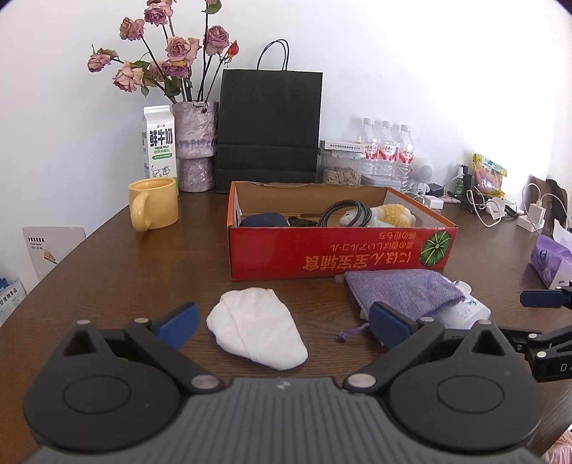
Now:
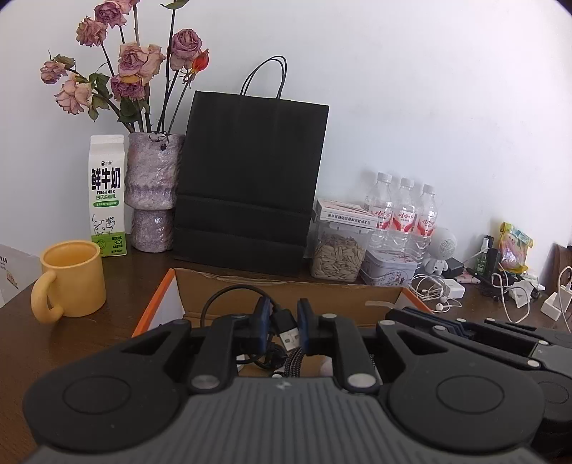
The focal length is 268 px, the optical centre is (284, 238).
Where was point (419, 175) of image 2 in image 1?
[397, 119]
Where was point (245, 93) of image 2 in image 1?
[259, 68]
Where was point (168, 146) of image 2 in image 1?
[208, 110]
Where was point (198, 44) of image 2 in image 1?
[226, 36]
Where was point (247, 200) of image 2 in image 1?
[271, 143]
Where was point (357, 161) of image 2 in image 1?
[347, 111]
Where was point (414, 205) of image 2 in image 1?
[395, 141]
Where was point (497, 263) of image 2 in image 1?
[473, 186]
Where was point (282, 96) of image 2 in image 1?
[288, 68]
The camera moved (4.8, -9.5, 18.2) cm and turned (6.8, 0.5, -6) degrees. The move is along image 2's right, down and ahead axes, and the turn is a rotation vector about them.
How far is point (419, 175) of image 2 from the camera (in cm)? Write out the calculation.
In image 1: (397, 119)
Lens distortion: too large to triangulate
Depth by eye ≈ 58.2 cm
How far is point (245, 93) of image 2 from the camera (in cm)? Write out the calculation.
In image 1: (259, 68)
Lens distortion: too large to triangulate
Depth by eye ≈ 50.3 cm
